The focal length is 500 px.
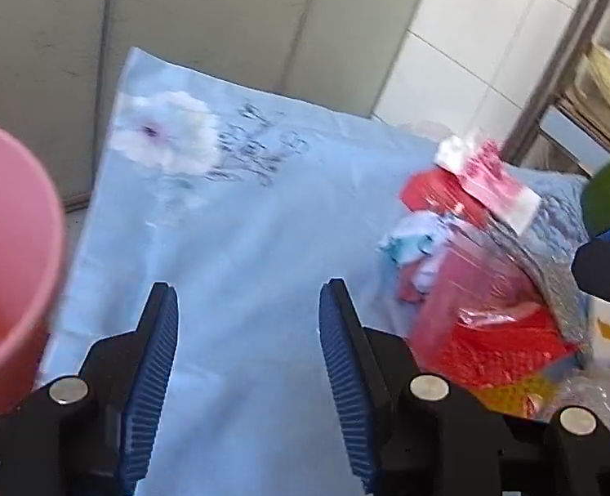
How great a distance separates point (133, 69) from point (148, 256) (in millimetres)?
172

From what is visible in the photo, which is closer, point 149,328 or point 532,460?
point 532,460

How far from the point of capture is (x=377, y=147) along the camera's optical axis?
39.5 centimetres

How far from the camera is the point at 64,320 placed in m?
0.210

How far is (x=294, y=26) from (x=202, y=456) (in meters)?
0.830

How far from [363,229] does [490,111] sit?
0.880 meters

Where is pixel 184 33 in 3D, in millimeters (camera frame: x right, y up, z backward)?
(-183, 330, -713)

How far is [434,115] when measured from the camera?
1.187m

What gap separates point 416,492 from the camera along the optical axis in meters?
0.074

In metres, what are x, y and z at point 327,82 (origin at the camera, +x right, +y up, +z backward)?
(0.053, 0.363, -1.070)

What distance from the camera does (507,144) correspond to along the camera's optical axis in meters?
0.657

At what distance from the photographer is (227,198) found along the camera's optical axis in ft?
1.033

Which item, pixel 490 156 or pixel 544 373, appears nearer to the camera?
pixel 544 373

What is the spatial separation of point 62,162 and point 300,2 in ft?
1.654

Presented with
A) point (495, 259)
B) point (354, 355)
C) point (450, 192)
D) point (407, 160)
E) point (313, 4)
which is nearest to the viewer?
point (354, 355)

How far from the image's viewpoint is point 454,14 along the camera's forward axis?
1.039 metres

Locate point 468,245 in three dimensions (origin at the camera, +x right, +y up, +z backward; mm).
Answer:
(95, -1, -285)

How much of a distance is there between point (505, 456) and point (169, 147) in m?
0.300

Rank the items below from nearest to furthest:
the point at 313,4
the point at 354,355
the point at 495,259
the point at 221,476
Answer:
1. the point at 354,355
2. the point at 221,476
3. the point at 495,259
4. the point at 313,4

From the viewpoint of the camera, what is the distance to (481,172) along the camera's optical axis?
1.225 ft

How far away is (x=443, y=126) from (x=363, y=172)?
85.7 centimetres

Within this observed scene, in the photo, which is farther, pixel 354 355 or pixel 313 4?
pixel 313 4

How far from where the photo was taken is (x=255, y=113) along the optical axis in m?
0.373
